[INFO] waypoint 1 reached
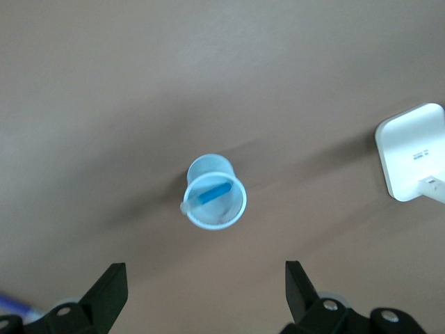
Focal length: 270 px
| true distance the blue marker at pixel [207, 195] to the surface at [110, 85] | 23 centimeters |
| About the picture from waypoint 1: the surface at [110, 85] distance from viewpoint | 41 centimeters |
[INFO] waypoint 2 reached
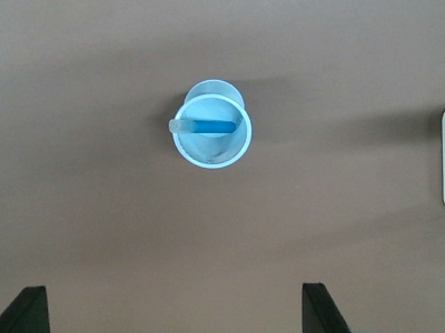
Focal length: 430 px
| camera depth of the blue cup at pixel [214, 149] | 55 centimeters |
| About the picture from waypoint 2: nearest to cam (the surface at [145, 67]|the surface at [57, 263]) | the surface at [145, 67] |
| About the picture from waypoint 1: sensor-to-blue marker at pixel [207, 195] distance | 45 centimeters |
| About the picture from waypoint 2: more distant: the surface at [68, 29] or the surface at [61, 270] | the surface at [61, 270] |
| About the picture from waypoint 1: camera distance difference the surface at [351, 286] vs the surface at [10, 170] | 15 centimeters |
